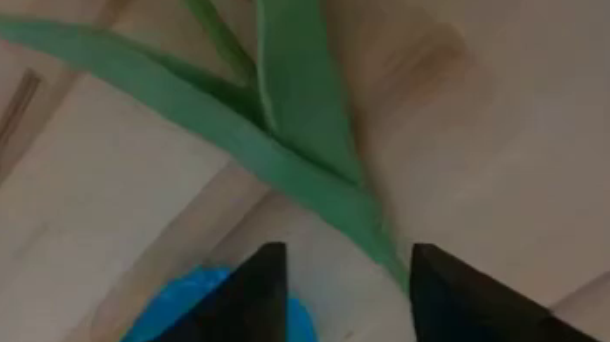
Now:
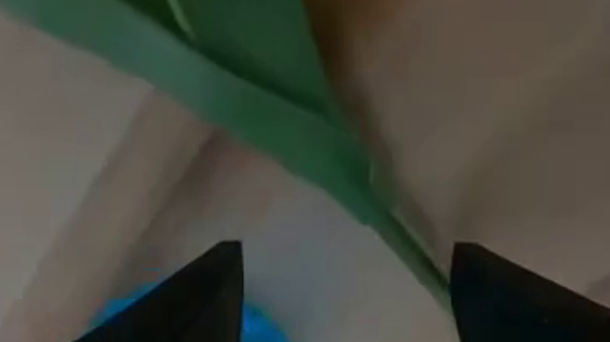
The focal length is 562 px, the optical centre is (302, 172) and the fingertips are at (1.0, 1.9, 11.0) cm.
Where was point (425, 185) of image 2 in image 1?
[416, 234]
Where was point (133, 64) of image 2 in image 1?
[227, 146]
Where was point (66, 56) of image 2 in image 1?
[169, 132]
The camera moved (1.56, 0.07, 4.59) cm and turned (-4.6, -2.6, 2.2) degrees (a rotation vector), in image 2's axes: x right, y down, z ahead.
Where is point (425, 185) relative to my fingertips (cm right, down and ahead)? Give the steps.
Match in image 1: (416, 234)
Lens distortion: small
Without the rotation = (416, 234) rotated by (4.6, 2.6, -2.2) degrees = (444, 184)
Disparity in x = 444 - 425 = 19 px
Pixels from centre = 444 - 302 = 142 px
Depth = (focal length · move right - pixels from centre · move ahead) / disparity = (562 · 1.56 - 142 · 4.59) / 19 = (876.72 - 651.78) / 19 = 224.94 / 19 = 11.8 cm
Right of the camera = (x - centre x) · depth / focal length = (425 - 302) · 11.8 / 562 = 2.6 cm
Down from the camera = (y - centre y) · depth / focal length = (185 - 172) · 11.8 / 562 = 0.3 cm
Offset = (right, down, depth) - fingertips = (2.6, 0.3, 11.8) - (1.0, 1.9, 11.0) = (1.6, -1.6, 0.8) cm
Between the fingers? maybe
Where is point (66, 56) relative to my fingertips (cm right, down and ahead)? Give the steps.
Match in image 1: (169, 132)
Lens distortion: small
Without the rotation = (169, 132) rotated by (4.6, 2.6, -2.2) degrees = (192, 92)
Disparity in x = 192 - 66 = 126 px
Pixels from centre = 192 - 302 = -110 px
Depth = (focal length · move right - pixels from centre · move ahead) / disparity = (562 · 1.56 - (-110) · 4.59) / 126 = (876.72 - (-504.9)) / 126 = 1381.62 / 126 = 11.0 cm
Right of the camera = (x - centre x) · depth / focal length = (66 - 302) · 11.0 / 562 = -4.6 cm
Down from the camera = (y - centre y) · depth / focal length = (56 - 172) · 11.0 / 562 = -2.3 cm
Offset = (right, down, depth) - fingertips = (-4.6, -2.3, 11.0) - (1.0, 1.9, 11.0) = (-5.6, -4.2, 0.0) cm
Between the fingers? no
